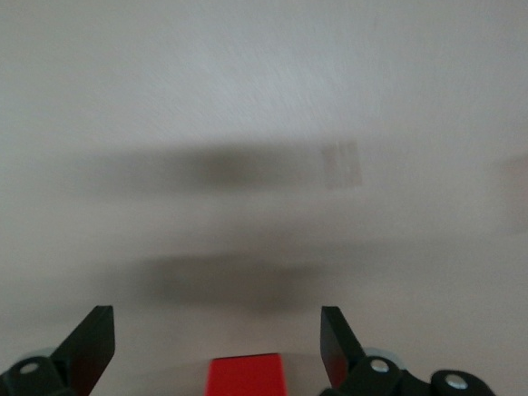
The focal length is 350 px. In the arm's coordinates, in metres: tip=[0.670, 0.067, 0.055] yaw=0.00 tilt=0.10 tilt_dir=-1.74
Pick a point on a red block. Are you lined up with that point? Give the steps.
Red block: pixel (252, 375)
Where the gripper would land: (226, 257)
Error right in the image ≈ 0.016 m
Error up in the image ≈ -0.076 m
Image right, in the arm's axes = (cos(yaw), sin(yaw)) = (cos(0.00), sin(0.00)) = (1.000, 0.000)
Image up, in the arm's axes = (-sin(yaw), cos(yaw)) = (0.000, 1.000)
Move = error right · image right + error up · image up = 0.016 · (1.000, 0.000) + (-0.076) · (0.000, 1.000) = (0.016, -0.076) m
Target = tip + move = (0.670, 0.067) + (0.016, -0.076) = (0.686, -0.009) m
Distance to move = √(0.016² + (-0.076)²) = 0.078 m
Lined up (within 0.02 m)? 0.078 ≥ 0.02, so no
